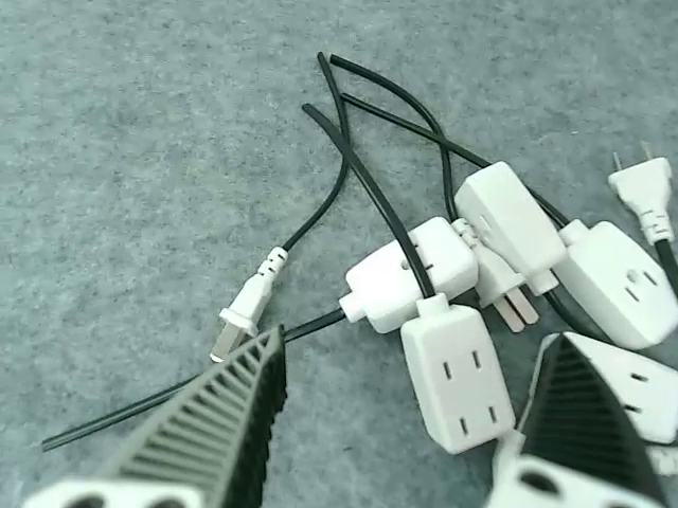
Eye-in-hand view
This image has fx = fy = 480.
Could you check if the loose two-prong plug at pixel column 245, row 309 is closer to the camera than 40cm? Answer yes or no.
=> yes
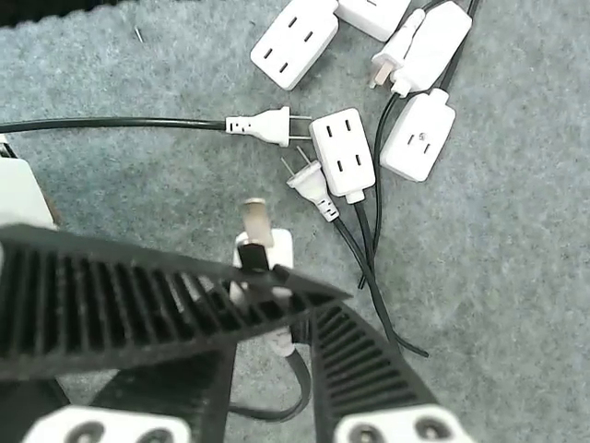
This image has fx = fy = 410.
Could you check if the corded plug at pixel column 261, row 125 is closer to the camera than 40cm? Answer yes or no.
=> yes
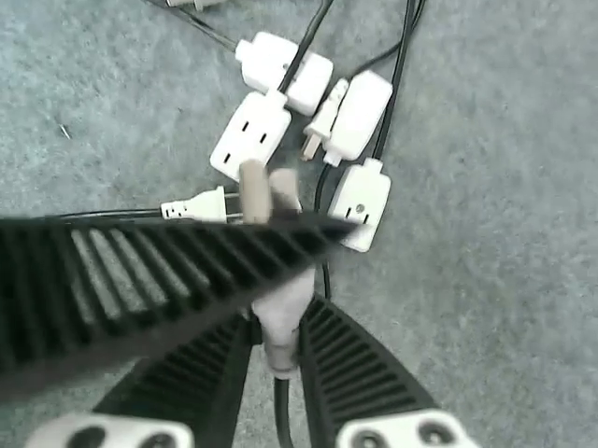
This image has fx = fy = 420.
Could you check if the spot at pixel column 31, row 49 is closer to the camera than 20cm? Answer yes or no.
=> no
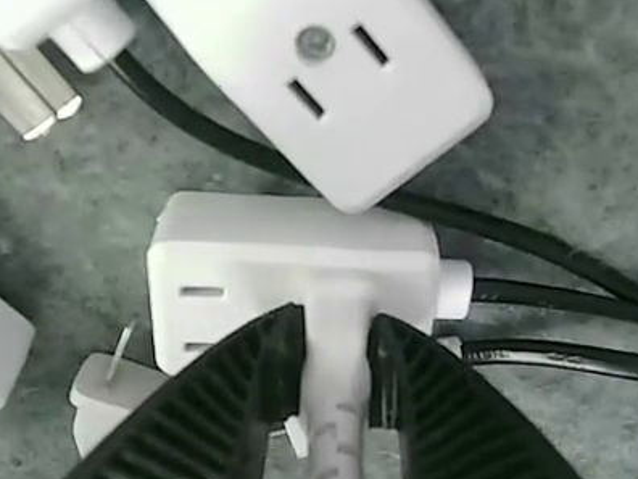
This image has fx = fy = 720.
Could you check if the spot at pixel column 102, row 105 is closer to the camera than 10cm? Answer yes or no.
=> no
